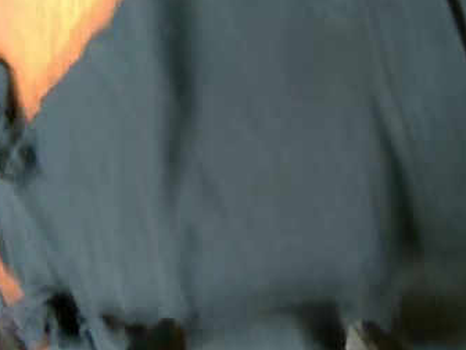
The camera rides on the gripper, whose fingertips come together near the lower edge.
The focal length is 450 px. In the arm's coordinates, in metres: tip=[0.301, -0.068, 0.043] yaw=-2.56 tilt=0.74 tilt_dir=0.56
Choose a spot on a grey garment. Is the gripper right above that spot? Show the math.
Grey garment: at (319, 117)
Going straight down, the gripper lands at: (396, 239)
Error right in the picture ≈ -0.031 m
Error up in the picture ≈ 0.031 m
Picture right, in the arm's axes = (cos(yaw), sin(yaw)) = (cos(-2.56), sin(-2.56)) = (-0.836, -0.549)
Picture up, in the arm's axes = (-sin(yaw), cos(yaw)) = (0.549, -0.836)
Move = error right × picture right + error up × picture up = -0.031 × (-0.836, -0.549) + 0.031 × (0.549, -0.836) = (0.043, -0.009) m
New position = tip + move = (0.301, -0.068) + (0.043, -0.009) = (0.344, -0.077) m
Length of the move = √(0.043² + (-0.009)²) = 0.044 m
Lined up (within 0.02 m)? 0.044 ≥ 0.02, so no
